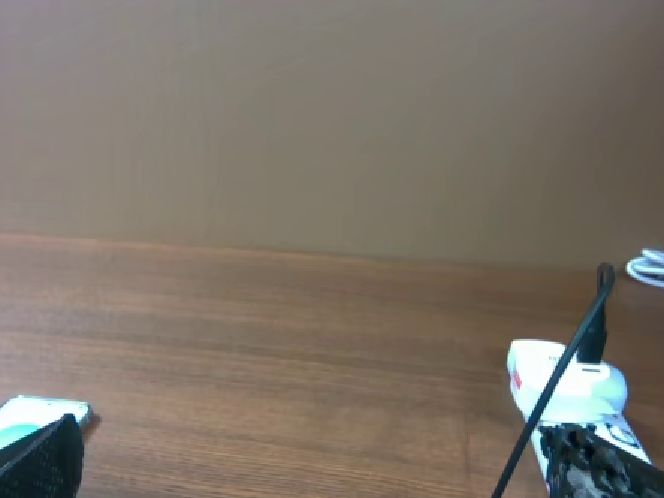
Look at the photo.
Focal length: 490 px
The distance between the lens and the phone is 13.8 inches.
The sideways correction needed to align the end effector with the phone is 8.3 inches to the left.
